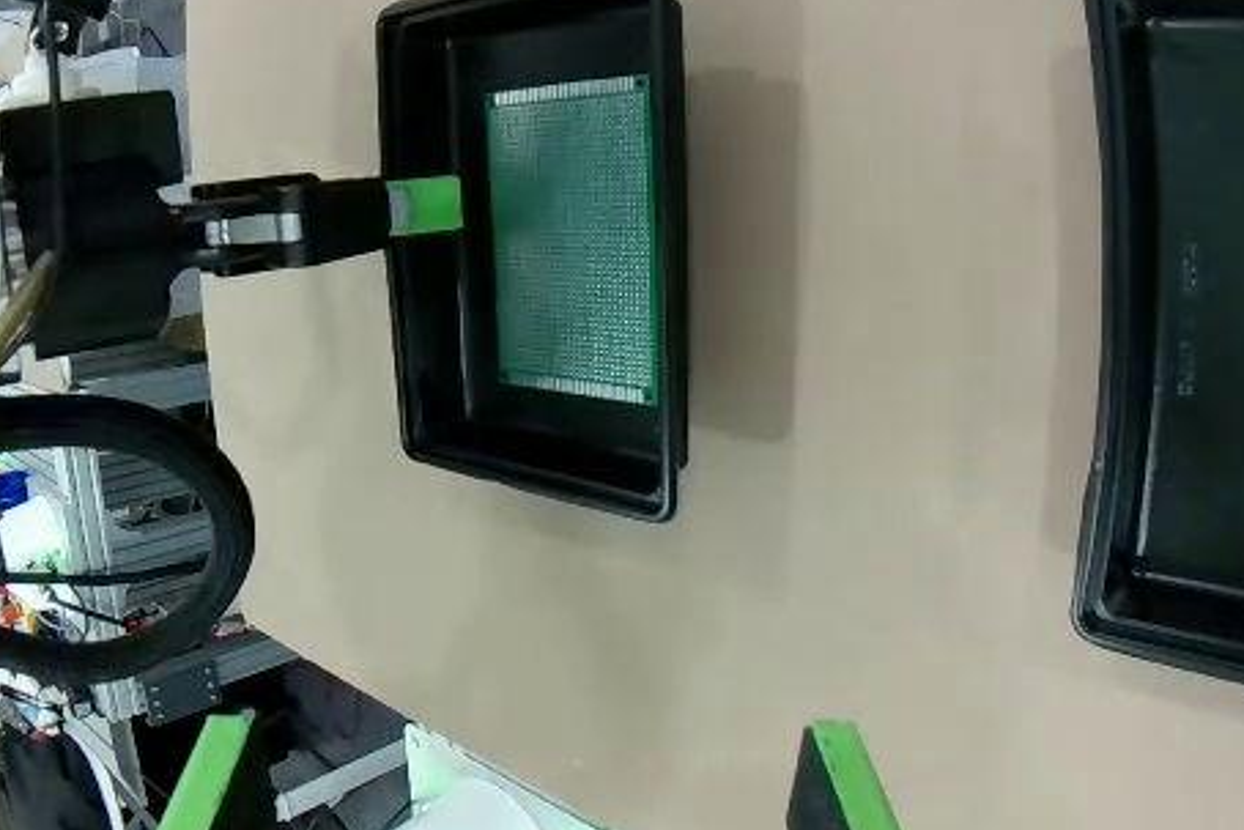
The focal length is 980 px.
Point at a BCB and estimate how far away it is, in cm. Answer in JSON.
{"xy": [574, 242], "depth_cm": 35.9}
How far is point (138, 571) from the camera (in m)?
1.604
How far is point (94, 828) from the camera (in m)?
1.556
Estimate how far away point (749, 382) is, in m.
0.353
